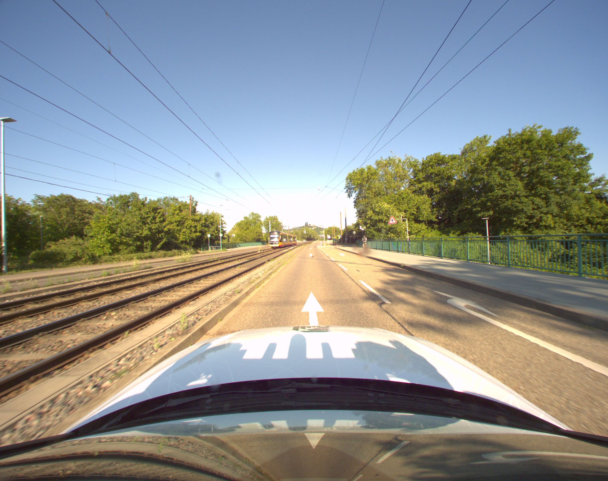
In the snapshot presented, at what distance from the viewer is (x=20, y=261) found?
49.3 ft

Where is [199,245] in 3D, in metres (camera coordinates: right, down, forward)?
(-21.66, 1.22, 45.29)

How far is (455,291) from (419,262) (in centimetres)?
633

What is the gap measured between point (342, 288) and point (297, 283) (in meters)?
1.77

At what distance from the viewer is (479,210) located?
32606 mm

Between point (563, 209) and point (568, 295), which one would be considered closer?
point (568, 295)

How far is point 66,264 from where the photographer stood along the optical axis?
16.0m

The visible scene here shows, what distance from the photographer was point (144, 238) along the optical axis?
2359cm

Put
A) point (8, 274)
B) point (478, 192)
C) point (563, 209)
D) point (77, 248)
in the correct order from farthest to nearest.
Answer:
point (478, 192)
point (563, 209)
point (77, 248)
point (8, 274)

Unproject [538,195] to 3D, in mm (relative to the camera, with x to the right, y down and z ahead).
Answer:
(26540, -4882, 26168)

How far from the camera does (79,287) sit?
859cm

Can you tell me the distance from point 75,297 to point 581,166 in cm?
4211

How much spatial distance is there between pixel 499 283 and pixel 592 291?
169 cm

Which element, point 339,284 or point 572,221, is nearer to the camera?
point 339,284

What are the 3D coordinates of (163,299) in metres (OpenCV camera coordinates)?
(-4.11, 1.68, 6.46)

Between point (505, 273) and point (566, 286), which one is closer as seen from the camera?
point (566, 286)

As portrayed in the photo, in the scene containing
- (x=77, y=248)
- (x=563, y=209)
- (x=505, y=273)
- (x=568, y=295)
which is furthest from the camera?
(x=563, y=209)

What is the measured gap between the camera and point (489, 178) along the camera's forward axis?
1121 inches

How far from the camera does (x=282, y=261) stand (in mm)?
15388

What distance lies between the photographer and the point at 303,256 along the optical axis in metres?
21.9

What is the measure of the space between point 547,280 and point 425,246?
10.2 meters

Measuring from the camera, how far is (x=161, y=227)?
24724 millimetres

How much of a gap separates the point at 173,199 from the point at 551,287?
72087mm
